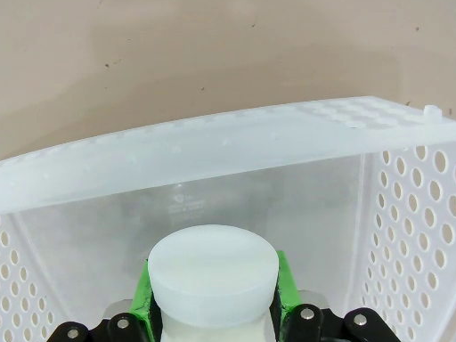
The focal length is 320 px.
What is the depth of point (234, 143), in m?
0.07
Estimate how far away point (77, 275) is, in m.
0.17
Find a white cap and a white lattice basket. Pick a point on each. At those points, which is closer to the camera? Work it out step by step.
White cap: pixel (214, 273), depth ≈ 11.9 cm
White lattice basket: pixel (42, 240), depth ≈ 15.9 cm
Comparison: 11.9 < 15.9
Answer: white cap
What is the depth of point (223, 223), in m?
0.16
